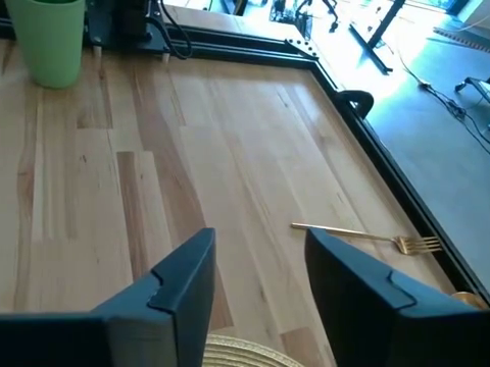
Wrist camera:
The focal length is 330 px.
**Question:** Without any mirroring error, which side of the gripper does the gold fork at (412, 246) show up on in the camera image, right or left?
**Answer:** right

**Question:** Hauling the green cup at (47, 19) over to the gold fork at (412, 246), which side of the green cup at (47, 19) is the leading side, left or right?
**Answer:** right

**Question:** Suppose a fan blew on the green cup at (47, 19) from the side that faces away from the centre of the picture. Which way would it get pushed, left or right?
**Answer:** right

